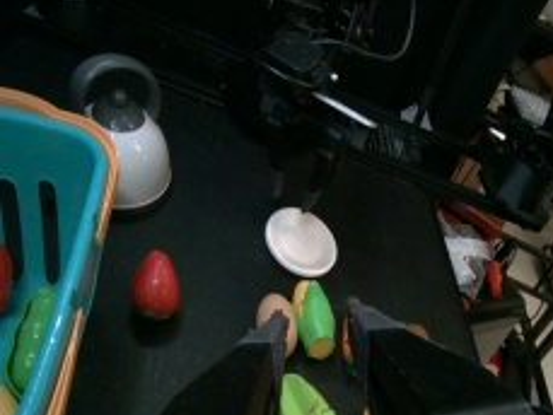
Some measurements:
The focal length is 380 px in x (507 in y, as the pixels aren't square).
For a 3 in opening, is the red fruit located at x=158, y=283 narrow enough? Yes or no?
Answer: yes
